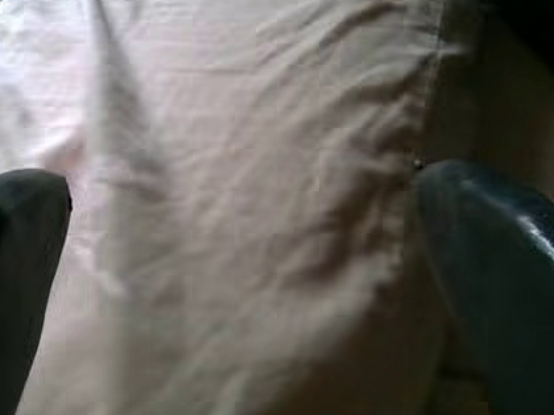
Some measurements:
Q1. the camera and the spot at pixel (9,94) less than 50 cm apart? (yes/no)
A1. yes

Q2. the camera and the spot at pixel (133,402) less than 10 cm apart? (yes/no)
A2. no

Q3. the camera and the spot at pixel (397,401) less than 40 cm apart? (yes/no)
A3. yes

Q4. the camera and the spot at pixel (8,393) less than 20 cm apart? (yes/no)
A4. yes

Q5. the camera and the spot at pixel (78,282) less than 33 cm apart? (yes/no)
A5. yes

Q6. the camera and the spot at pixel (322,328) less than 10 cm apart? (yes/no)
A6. no

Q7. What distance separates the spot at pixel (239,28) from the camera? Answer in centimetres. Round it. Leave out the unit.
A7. 31

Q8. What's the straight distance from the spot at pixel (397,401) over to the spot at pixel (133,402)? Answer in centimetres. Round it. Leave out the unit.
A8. 10

